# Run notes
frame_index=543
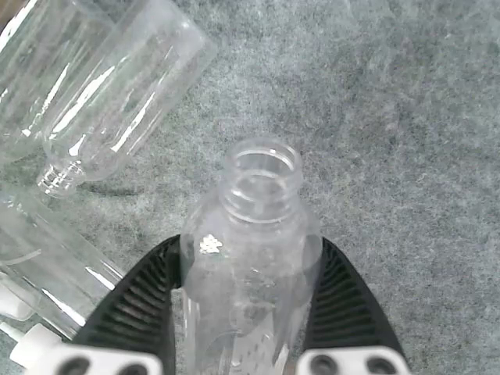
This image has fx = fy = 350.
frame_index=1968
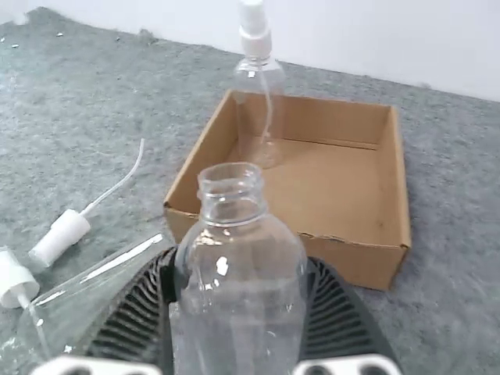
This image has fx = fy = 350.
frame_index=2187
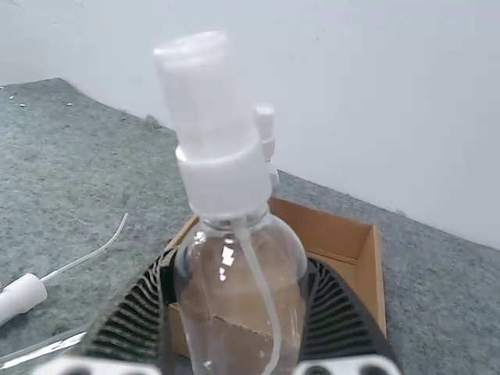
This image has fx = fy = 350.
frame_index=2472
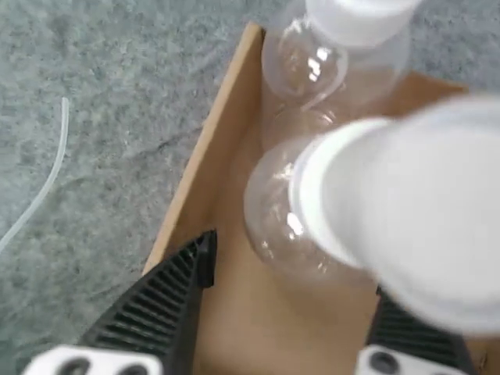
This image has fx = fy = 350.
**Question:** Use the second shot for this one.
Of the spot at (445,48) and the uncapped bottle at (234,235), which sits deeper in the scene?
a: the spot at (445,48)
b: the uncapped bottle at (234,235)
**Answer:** a: the spot at (445,48)

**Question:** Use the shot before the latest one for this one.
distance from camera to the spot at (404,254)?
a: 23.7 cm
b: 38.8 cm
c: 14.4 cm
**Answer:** b: 38.8 cm

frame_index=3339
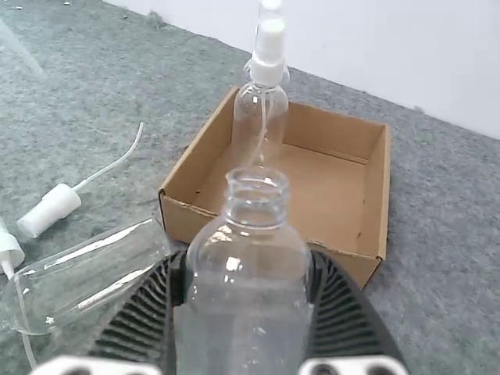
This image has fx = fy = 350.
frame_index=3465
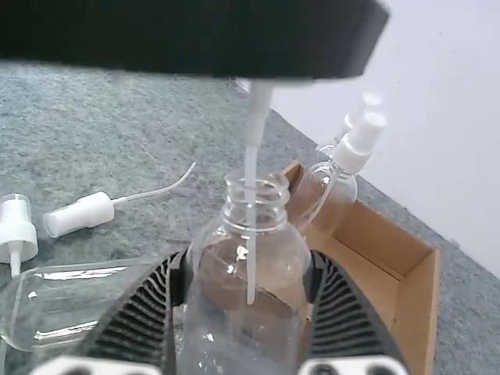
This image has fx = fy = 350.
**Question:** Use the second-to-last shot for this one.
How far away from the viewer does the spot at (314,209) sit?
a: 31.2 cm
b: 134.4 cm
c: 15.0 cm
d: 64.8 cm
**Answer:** a: 31.2 cm

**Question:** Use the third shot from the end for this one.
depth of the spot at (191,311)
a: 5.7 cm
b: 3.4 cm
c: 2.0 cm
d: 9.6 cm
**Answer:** d: 9.6 cm

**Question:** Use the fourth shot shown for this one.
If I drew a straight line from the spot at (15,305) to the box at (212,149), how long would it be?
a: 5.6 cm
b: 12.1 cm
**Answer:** b: 12.1 cm

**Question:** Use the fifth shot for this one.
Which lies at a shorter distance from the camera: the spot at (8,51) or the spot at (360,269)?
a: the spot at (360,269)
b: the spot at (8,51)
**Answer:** a: the spot at (360,269)

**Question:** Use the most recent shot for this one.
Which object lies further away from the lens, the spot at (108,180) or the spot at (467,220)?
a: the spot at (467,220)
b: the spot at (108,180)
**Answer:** a: the spot at (467,220)

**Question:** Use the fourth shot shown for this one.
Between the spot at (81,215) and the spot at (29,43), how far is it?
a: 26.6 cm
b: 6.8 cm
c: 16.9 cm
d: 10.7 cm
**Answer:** d: 10.7 cm

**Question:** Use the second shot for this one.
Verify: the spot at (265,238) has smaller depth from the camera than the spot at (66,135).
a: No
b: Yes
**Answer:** b: Yes

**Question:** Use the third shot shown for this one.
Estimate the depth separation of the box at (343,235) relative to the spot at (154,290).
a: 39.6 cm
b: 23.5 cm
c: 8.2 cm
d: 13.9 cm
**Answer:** b: 23.5 cm

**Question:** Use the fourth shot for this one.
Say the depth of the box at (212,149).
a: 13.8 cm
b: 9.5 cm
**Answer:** a: 13.8 cm

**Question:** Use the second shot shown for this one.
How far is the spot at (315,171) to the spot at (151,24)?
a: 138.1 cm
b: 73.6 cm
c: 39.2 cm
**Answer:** c: 39.2 cm

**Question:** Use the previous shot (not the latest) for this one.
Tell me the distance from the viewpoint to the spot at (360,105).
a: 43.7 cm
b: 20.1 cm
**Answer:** a: 43.7 cm

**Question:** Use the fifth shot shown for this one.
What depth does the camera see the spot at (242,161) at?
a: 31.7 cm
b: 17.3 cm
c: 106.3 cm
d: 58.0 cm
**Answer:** a: 31.7 cm

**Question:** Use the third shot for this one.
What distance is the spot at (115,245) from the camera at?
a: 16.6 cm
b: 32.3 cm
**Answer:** b: 32.3 cm

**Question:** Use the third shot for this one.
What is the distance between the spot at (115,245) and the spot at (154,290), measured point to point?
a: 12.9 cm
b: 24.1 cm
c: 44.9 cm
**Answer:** b: 24.1 cm

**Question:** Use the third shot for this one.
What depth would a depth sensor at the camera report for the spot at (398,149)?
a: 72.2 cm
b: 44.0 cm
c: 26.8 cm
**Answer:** b: 44.0 cm

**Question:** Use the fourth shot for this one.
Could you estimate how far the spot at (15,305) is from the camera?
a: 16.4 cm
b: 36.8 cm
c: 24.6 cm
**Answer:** a: 16.4 cm

